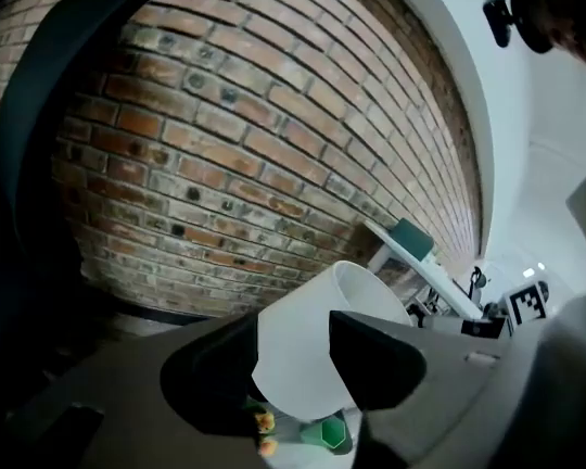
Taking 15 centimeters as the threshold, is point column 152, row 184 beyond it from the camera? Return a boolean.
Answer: true
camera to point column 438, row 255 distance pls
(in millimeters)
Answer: 1066 millimeters
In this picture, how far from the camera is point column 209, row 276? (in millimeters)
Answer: 507 millimeters
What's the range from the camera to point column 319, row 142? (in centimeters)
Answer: 38.0 centimeters
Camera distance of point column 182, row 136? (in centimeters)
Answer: 28.2 centimeters
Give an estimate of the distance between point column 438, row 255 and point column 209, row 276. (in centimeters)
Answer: 155.3 centimeters
